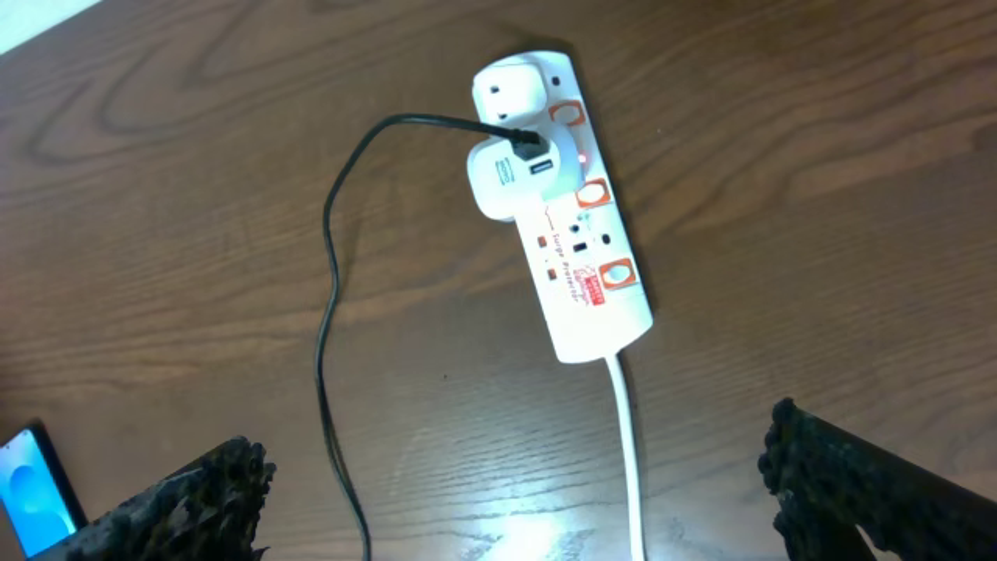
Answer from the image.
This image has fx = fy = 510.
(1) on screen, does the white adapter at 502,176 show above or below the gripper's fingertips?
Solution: Above.
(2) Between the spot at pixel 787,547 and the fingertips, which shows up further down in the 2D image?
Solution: The spot at pixel 787,547.
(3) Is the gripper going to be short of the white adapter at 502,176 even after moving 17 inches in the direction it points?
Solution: No.
